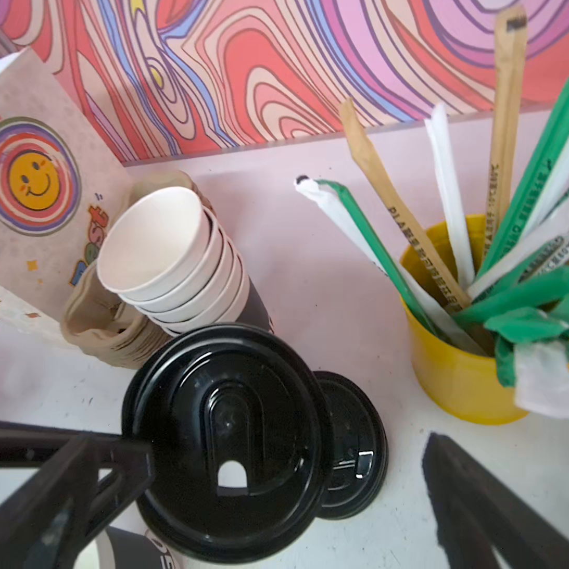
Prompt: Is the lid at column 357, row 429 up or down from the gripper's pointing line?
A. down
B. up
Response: A

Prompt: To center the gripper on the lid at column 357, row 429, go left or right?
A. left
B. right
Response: B

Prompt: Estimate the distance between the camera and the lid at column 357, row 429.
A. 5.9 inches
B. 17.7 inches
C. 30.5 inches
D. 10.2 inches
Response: D

